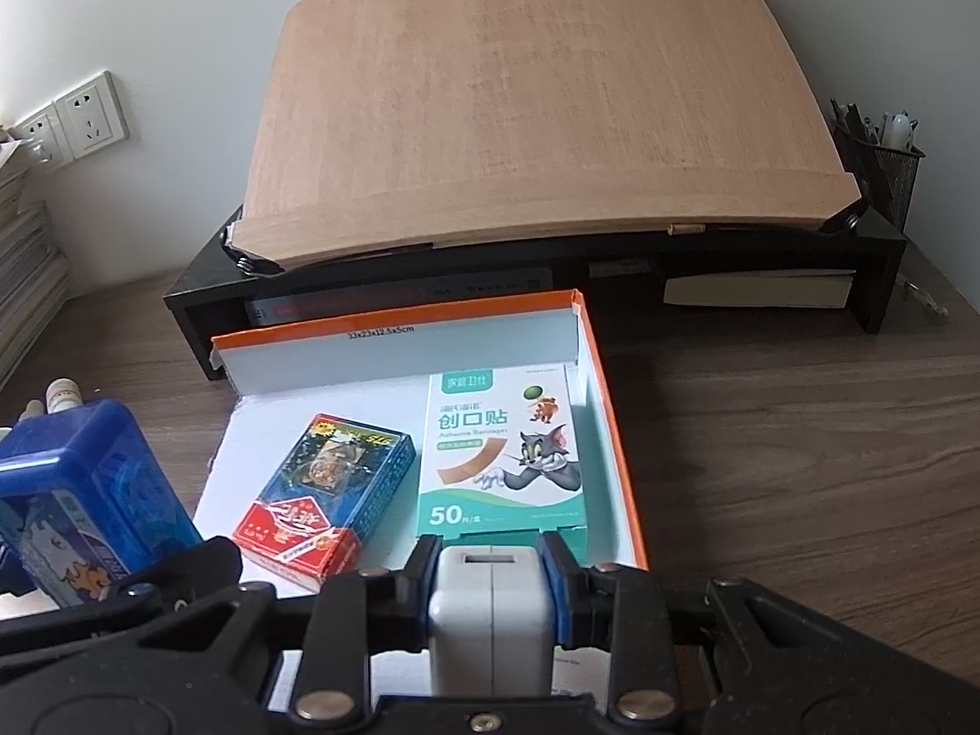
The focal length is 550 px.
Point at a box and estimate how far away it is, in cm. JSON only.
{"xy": [501, 464], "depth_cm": 23.0}
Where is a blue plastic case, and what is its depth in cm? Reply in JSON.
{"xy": [74, 488], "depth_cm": 10.3}
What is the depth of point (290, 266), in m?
0.288
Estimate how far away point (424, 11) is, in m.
0.322
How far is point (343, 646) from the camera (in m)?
0.069
